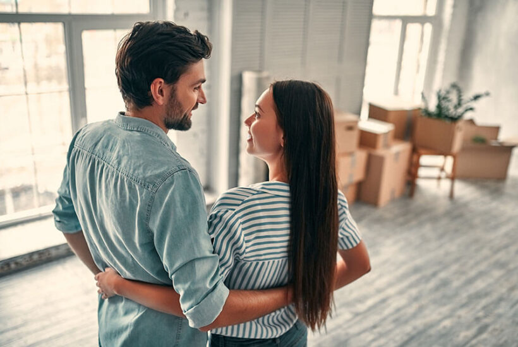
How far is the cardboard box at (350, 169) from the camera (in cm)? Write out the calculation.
Opposite edges: (343, 154), (343, 189)
Physical span ≈ 32.1 cm
Span in pixels = 189 − 154 = 35 px
Focal length ≈ 480 px
Distance from the camera = focal length × physical span / span in pixels = 480 × 32.1 / 35 = 440.2 cm
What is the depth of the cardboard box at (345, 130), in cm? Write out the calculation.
Opposite edges: (346, 112), (346, 153)
Physical span ≈ 35.6 cm
Span in pixels = 153 − 112 = 41 px
Distance from the camera = focal length × physical span / span in pixels = 480 × 35.6 / 41 = 416.8 cm
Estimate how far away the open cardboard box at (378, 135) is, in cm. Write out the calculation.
Opposite edges: (359, 133), (393, 133)
Physical span ≈ 33.0 cm
Span in pixels = 393 − 359 = 34 px
Distance from the camera = focal length × physical span / span in pixels = 480 × 33.0 / 34 = 465.9 cm
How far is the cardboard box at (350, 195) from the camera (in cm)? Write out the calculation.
Opposite edges: (351, 183), (351, 205)
Physical span ≈ 20.3 cm
Span in pixels = 205 − 183 = 22 px
Distance from the camera = focal length × physical span / span in pixels = 480 × 20.3 / 22 = 442.9 cm
